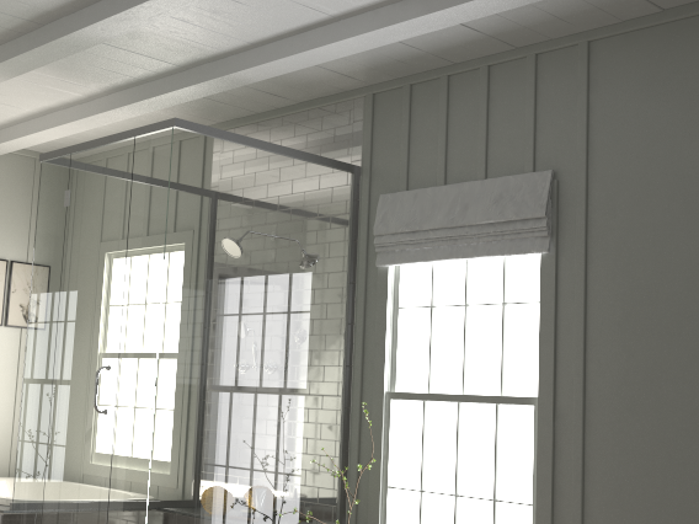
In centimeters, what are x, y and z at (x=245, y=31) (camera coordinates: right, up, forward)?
(-48, 107, 500)

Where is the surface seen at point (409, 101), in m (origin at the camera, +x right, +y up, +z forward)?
(0.30, 0.82, 5.57)

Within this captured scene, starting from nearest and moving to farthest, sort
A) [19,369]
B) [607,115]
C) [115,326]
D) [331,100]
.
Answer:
1. [607,115]
2. [115,326]
3. [331,100]
4. [19,369]

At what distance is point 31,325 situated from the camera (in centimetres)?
564

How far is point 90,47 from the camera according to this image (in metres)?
4.99

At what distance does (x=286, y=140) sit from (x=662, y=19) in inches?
91.5

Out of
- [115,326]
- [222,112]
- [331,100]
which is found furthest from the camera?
[222,112]

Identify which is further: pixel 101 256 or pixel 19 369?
pixel 19 369

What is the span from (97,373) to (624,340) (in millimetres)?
2349

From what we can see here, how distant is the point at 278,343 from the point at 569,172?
1.60 meters

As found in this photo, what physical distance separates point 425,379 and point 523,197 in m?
1.03

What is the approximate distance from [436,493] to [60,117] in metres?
3.20

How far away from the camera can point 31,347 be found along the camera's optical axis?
561 cm

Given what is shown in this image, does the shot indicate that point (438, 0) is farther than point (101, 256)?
No

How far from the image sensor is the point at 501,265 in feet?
16.8

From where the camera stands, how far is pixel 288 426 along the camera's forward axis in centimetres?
534

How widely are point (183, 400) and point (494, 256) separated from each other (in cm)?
156

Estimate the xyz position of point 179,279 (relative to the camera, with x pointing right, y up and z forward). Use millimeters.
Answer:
(-778, -81, 4918)

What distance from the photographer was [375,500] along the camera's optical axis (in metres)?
5.38

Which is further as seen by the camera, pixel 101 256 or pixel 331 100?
pixel 331 100

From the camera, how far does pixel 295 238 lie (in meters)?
5.46

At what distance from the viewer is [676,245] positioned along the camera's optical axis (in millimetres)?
4463

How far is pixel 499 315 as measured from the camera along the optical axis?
5.08 m
